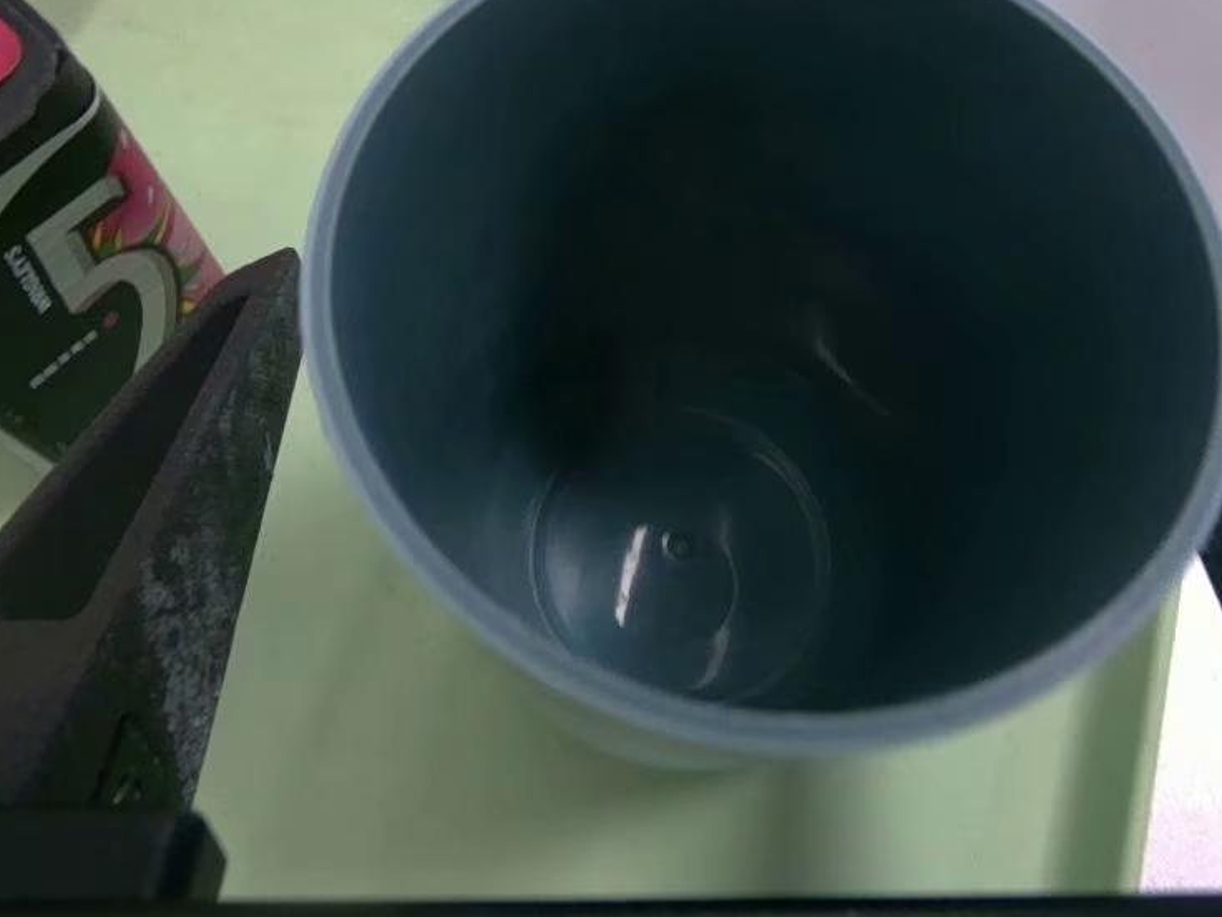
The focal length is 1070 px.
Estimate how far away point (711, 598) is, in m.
0.154
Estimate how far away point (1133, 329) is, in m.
0.091
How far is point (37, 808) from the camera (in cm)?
6.0
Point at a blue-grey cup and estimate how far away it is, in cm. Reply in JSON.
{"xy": [776, 338], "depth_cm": 14.5}
